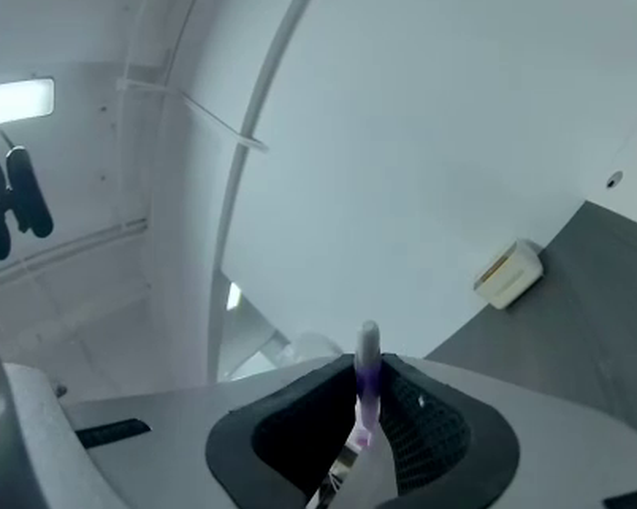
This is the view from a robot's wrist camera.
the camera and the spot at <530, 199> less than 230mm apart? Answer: No
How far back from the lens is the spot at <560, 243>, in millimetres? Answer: 472mm
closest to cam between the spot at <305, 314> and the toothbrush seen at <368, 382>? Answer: The toothbrush seen at <368, 382>
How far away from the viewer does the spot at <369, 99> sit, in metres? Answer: 0.705m
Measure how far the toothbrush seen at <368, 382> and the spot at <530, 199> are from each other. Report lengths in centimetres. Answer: 76.3cm
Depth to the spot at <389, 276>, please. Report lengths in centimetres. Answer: 90.2cm
